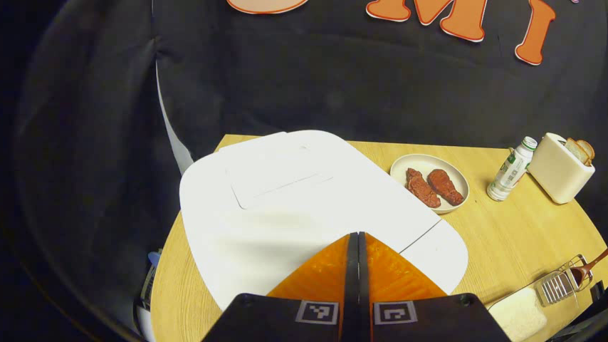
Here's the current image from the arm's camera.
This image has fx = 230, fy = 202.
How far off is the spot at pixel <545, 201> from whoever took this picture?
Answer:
It's 36.6 cm away.
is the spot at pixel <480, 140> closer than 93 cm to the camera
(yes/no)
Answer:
yes
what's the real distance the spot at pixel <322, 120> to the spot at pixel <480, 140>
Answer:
Somewhere around 59.4 cm.
